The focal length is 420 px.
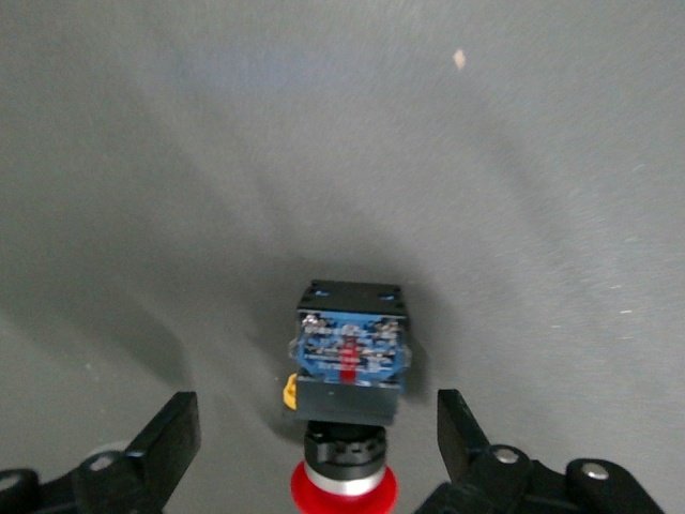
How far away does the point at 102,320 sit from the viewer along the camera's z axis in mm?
161

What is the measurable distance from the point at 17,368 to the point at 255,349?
0.103 meters

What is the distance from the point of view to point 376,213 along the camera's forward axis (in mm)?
140

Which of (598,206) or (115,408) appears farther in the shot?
(115,408)

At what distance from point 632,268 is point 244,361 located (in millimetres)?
142

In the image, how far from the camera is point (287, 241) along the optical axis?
14.6cm

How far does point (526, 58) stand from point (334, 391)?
11.7cm

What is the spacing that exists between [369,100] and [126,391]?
14.8 cm

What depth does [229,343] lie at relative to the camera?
159 mm

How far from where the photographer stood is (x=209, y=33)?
0.426 feet

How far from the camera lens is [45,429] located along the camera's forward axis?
0.178 metres

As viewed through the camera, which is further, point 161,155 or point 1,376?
point 1,376

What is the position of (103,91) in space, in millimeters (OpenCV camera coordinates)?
(-81, -57, 138)

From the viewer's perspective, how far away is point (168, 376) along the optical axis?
16.5 cm

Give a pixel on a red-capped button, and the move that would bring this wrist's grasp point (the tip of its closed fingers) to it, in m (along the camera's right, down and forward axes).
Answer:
(348,359), offset (0.011, -0.033, -0.039)

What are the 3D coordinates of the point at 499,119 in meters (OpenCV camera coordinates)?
(0.048, -0.045, 0.129)

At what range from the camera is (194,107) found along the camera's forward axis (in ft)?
0.447

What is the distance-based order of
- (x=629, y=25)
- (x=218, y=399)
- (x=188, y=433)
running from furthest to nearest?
(x=218, y=399) > (x=188, y=433) > (x=629, y=25)
